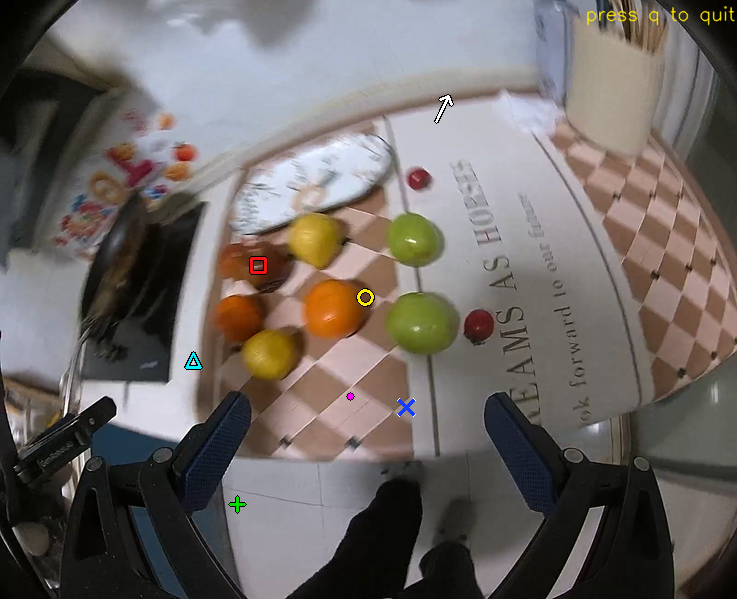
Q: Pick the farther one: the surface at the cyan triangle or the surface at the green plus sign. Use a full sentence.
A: Between the surface at the green plus sign and the surface at the cyan triangle, the one that lies farther from the camera is the surface at the green plus sign.
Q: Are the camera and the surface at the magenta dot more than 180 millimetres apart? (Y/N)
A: Y
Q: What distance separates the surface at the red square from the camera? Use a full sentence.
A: The depth of the surface at the red square is 307 millimetres.
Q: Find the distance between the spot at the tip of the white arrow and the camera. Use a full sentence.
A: By my estimate, the spot at the tip of the white arrow is 392 millimetres from the camera.
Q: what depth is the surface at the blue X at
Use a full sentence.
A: The depth of the surface at the blue X is 252 millimetres.
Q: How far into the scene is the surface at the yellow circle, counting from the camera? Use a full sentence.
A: The camera depth at the surface at the yellow circle is 305 millimetres.
